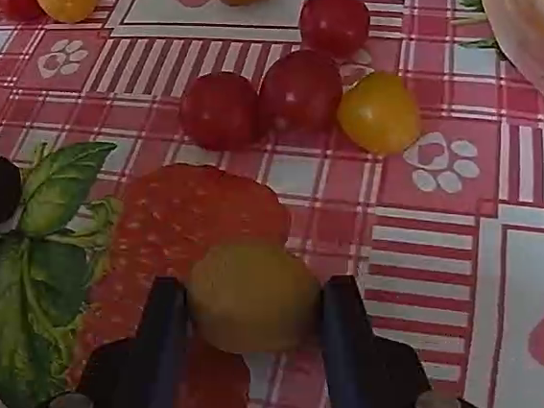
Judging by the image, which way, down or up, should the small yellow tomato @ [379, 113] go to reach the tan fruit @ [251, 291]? Down.
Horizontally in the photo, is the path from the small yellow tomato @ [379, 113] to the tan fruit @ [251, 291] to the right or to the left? Left.
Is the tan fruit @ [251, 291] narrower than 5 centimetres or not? Yes.
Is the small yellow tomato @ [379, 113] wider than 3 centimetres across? No.
